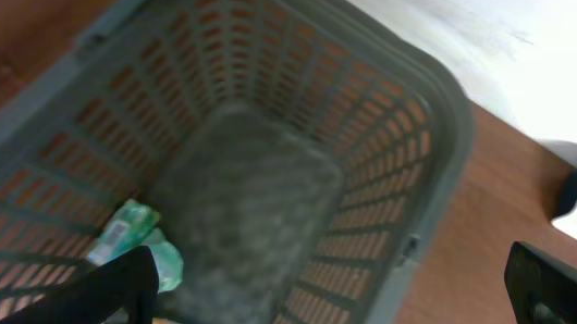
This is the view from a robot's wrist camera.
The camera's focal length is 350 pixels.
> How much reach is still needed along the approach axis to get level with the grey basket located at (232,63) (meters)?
0.367 m in the pointing direction.
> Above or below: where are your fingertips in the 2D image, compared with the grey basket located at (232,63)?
In the 2D image, the fingertips are below the grey basket located at (232,63).
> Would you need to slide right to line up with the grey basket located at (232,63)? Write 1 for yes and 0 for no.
0
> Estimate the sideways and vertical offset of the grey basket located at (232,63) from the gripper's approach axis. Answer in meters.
Move 0.125 m to the left and 0.038 m down.
